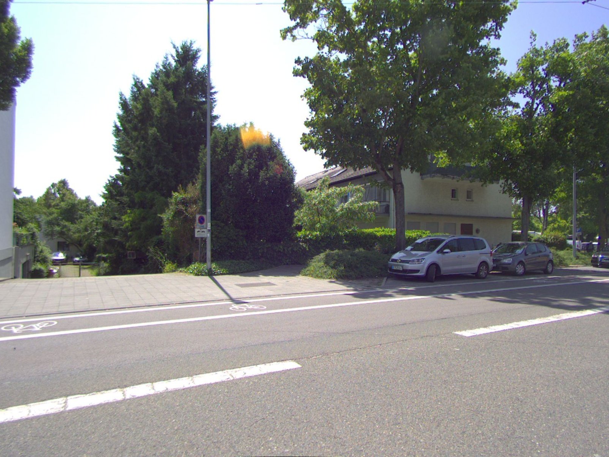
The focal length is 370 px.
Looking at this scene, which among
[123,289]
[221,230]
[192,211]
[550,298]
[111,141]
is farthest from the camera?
[111,141]

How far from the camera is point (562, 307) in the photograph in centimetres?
798

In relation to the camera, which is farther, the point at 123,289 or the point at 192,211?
the point at 192,211

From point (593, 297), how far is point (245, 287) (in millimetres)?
8973

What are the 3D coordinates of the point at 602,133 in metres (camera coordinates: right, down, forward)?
(16.87, -5.18, 22.08)

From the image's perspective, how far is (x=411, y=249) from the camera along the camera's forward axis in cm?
1458

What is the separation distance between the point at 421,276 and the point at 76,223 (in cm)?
5281

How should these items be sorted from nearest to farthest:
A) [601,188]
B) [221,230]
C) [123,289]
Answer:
1. [123,289]
2. [221,230]
3. [601,188]

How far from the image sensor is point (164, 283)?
36.9 ft

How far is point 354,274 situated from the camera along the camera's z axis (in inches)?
567

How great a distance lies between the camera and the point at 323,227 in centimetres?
2021

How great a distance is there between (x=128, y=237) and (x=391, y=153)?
1897 centimetres

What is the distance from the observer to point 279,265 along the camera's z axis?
1644cm

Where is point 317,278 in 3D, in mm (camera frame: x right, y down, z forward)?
(420, 1668, 12949)

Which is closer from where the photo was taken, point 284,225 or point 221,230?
point 221,230

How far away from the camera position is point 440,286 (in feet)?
38.8

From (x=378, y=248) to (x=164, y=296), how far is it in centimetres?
1114

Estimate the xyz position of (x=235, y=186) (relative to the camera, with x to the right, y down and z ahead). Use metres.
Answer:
(-2.99, -1.70, 15.92)

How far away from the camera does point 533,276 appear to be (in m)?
15.5

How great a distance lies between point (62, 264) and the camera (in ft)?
149

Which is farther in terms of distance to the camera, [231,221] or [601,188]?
[601,188]

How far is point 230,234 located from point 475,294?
1019 cm

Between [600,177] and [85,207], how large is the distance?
63.3 meters
